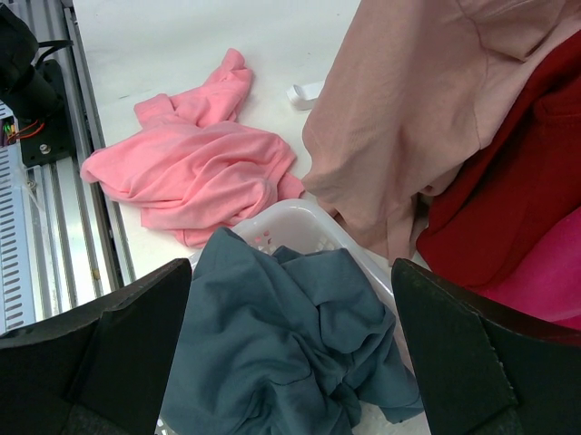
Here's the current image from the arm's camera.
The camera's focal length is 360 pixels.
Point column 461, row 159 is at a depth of 25 cm.
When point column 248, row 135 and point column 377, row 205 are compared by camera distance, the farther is point column 248, row 135.
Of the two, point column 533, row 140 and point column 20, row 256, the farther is point column 20, row 256.
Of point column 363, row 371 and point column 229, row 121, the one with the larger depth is point column 229, row 121.
